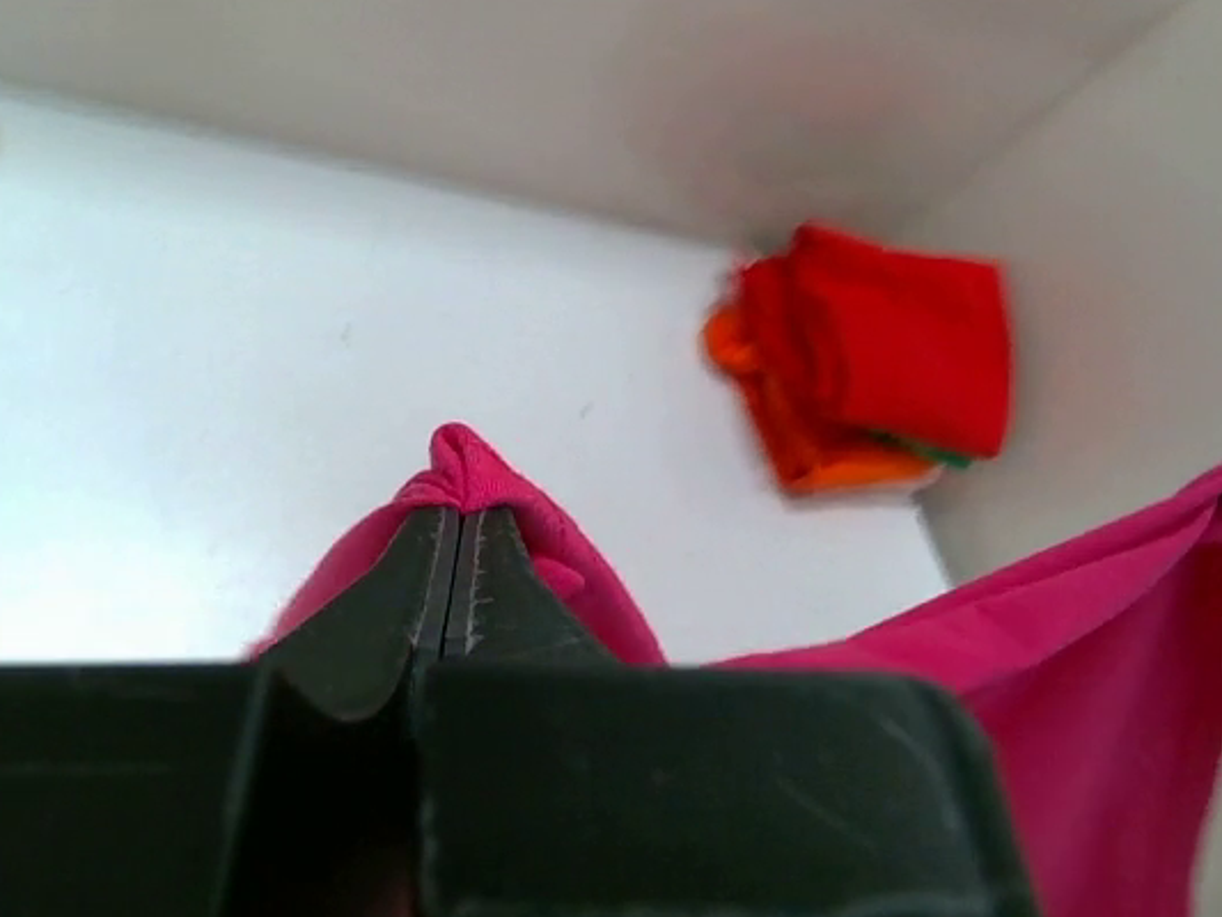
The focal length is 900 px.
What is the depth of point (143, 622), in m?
0.492
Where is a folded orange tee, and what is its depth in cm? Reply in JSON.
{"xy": [792, 448], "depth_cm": 80.4}
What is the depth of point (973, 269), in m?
0.853
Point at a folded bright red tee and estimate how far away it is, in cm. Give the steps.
Pixel: (888, 333)
Opposite edges: (741, 304), (1009, 366)
Apparent size = sqrt((1009 - 741)^2 + (366 - 304)^2) = 275 px
True size ≈ 25.8 cm
Distance from the camera = focal length * true size / apparent size = 900 * 25.8 / 275 = 84.4 cm
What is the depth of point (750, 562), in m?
0.747
